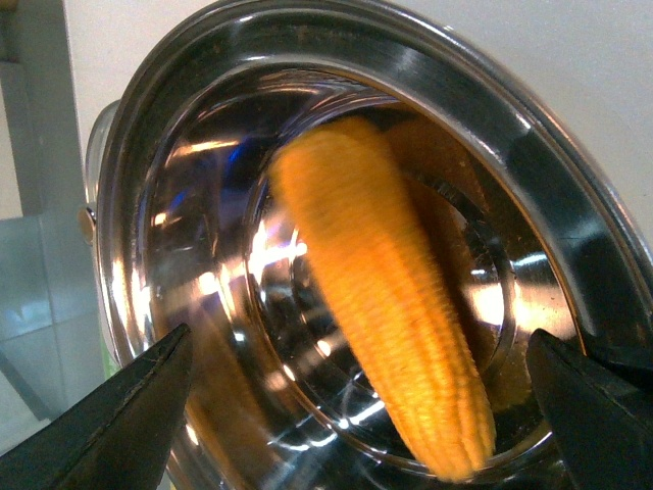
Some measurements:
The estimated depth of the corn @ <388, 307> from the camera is 15.5 cm.
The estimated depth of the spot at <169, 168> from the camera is 18.4 cm.
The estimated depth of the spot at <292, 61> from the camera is 10.9 cm.
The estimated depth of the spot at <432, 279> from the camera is 15.7 cm.
